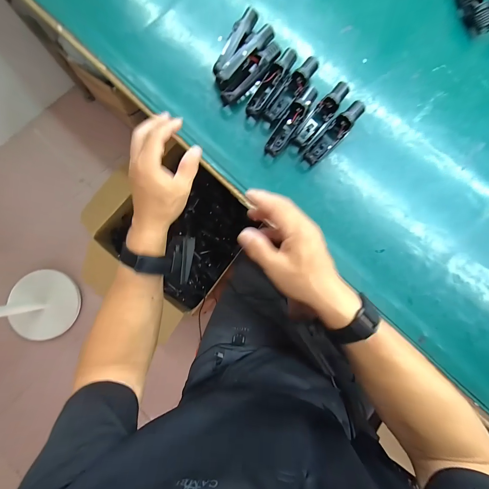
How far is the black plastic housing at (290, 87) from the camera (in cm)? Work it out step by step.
Edges: (316, 58), (266, 121)
Real size: about 12.8 cm
Size in pixels = sqrt((316 - 266)^2 + (121 - 58)^2) = 80 px
Focal length: about 240 px
Depth = focal length * real size / size in pixels = 240 * 12.8 / 80 = 38.4 cm
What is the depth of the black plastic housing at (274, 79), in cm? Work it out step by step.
Edges: (293, 49), (249, 116)
Real size: about 13.0 cm
Size in pixels = sqrt((293 - 249)^2 + (116 - 49)^2) = 80 px
Depth = focal length * real size / size in pixels = 240 * 13.0 / 80 = 39.0 cm
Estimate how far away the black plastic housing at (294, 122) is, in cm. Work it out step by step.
Edges: (313, 87), (268, 154)
Real size: about 12.6 cm
Size in pixels = sqrt((313 - 268)^2 + (154 - 87)^2) = 81 px
Depth = focal length * real size / size in pixels = 240 * 12.6 / 81 = 37.3 cm
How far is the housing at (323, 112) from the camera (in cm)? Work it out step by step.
Edges: (347, 84), (294, 145)
Real size: about 12.8 cm
Size in pixels = sqrt((347 - 294)^2 + (145 - 84)^2) = 81 px
Depth = focal length * real size / size in pixels = 240 * 12.8 / 81 = 37.9 cm
